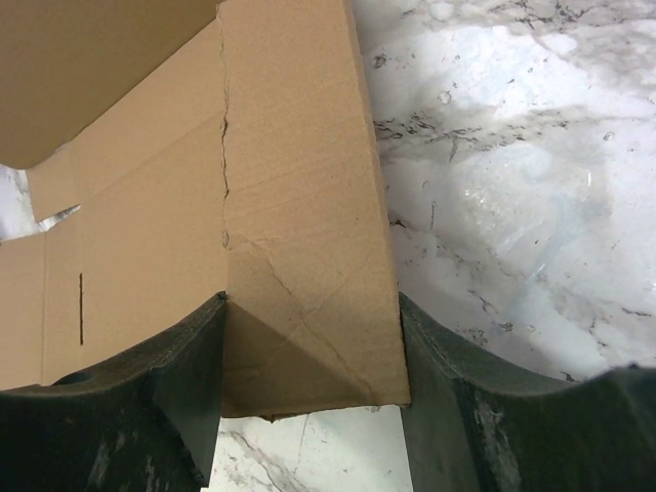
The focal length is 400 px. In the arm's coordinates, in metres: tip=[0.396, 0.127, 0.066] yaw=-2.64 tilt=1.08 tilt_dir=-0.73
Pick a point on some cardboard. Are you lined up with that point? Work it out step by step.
Cardboard: at (229, 176)
Where the gripper would land if it went straight down: (315, 301)
Offset right in the image ≈ -0.028 m
Offset up in the image ≈ 0.047 m
Image right, in the arm's axes = (cos(yaw), sin(yaw)) = (cos(-2.64), sin(-2.64)) = (-0.877, -0.481)
Image up, in the arm's axes = (-sin(yaw), cos(yaw)) = (0.481, -0.877)
Move = offset right × image right + offset up × image up = -0.028 × (-0.877, -0.481) + 0.047 × (0.481, -0.877) = (0.047, -0.028) m
Target = tip + move = (0.396, 0.127) + (0.047, -0.028) = (0.443, 0.099) m
Distance to move = √(0.047² + (-0.028)²) = 0.055 m
Lined up (within 0.02 m)? 0.055 ≥ 0.02, so no
